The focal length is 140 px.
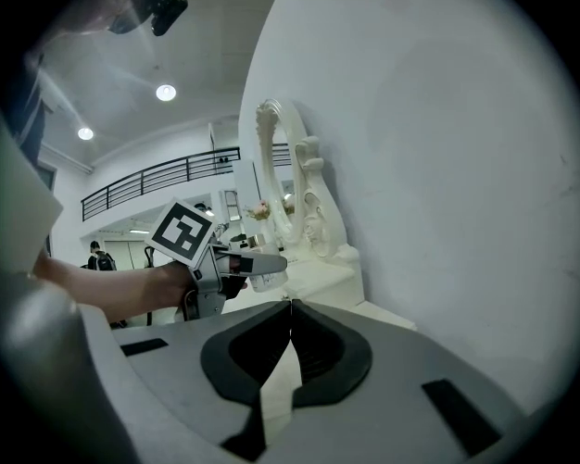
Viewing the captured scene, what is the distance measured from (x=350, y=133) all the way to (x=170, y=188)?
4.521 metres

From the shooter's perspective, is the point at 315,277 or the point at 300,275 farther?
the point at 300,275

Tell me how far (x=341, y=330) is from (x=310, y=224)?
31.1 centimetres

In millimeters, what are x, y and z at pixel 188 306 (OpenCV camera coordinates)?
(-134, 97, 148)

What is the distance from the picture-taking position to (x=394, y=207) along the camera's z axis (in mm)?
209

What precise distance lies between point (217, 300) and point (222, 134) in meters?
5.324

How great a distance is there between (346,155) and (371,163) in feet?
0.243

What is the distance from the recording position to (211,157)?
3493mm

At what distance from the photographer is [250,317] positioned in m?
0.076

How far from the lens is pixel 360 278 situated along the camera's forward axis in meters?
0.278

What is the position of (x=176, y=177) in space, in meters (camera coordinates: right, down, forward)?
(-3.228, -1.552, 3.203)

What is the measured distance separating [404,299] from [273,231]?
752mm

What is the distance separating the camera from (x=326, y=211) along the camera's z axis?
12.26 inches

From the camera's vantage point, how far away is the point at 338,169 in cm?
32.2

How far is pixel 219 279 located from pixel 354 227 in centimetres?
29.7

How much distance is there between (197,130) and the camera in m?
3.515

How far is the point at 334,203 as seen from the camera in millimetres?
319

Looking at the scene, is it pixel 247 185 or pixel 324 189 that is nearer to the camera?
pixel 324 189

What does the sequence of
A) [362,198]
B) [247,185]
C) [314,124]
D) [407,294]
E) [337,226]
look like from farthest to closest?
1. [247,185]
2. [314,124]
3. [337,226]
4. [362,198]
5. [407,294]

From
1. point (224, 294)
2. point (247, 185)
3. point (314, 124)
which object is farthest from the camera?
point (247, 185)

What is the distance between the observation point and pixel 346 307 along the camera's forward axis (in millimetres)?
272

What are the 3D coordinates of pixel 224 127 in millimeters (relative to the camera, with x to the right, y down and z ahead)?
(-2182, -3484, 3781)
